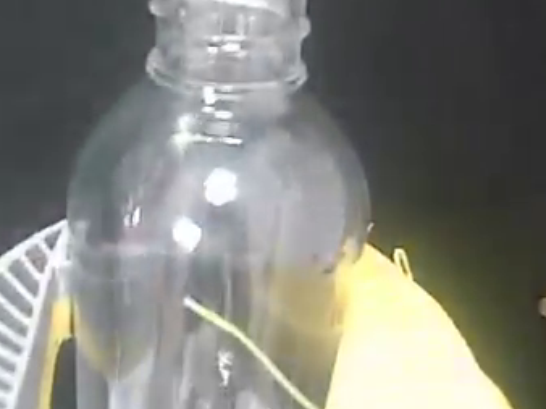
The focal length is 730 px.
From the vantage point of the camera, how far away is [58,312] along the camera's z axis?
0.358 ft

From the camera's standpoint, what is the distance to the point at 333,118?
0.194m

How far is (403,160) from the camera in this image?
199 millimetres

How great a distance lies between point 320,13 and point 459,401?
0.120 m

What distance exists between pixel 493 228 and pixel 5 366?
0.480ft

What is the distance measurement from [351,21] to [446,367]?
0.114m

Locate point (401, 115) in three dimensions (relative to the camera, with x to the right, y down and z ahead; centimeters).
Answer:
(3.3, -2.3, 19.8)

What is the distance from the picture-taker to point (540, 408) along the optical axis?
21.5 centimetres

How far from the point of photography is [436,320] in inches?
4.35

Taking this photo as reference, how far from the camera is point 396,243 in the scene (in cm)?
20.1

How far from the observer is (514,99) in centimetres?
20.3

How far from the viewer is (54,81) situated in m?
0.179

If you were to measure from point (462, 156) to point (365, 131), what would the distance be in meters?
0.027

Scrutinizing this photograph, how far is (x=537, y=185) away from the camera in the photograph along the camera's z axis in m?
0.207

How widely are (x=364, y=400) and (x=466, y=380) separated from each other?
15 millimetres

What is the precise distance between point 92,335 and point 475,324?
0.126 meters

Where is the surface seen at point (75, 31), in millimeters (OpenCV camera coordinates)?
(-50, -43, 178)

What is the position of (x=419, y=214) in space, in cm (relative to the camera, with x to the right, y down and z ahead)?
(3.8, 0.2, 20.2)
